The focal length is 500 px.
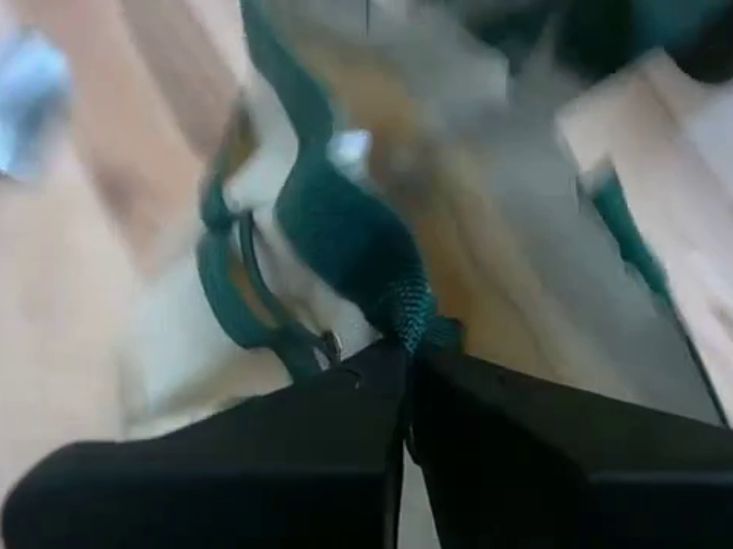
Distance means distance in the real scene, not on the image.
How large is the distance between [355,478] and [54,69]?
25.5 centimetres

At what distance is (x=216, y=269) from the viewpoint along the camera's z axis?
0.208 meters

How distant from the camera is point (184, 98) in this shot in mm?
230

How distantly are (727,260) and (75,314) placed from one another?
1.080 ft

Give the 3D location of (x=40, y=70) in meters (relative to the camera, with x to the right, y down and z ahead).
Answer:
(-0.145, -0.091, 0.218)

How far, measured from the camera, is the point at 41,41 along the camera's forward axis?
222mm

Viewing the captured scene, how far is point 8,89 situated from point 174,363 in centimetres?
14.1

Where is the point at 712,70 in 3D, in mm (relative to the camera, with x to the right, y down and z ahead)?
(208, -122, 300)

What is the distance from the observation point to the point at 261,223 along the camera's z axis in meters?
0.211

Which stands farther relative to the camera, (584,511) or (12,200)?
(12,200)

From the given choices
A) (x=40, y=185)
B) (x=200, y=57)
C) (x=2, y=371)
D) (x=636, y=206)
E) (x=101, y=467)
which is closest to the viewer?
(x=101, y=467)

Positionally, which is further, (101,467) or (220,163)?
(220,163)

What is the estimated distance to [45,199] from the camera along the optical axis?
0.673 feet

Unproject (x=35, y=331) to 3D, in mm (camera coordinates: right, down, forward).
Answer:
(-130, 23, 192)

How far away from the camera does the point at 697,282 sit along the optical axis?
26.9 centimetres

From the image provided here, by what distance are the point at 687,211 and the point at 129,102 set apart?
297 mm

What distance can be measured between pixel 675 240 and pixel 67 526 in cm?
30.7

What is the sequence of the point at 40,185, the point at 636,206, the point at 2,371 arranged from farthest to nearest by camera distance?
the point at 636,206 → the point at 40,185 → the point at 2,371

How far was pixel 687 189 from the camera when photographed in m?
0.284

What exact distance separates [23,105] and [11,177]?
0.110 feet

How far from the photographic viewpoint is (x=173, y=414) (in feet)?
0.639

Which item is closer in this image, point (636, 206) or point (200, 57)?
point (200, 57)

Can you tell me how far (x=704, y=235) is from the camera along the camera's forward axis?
27.8 centimetres
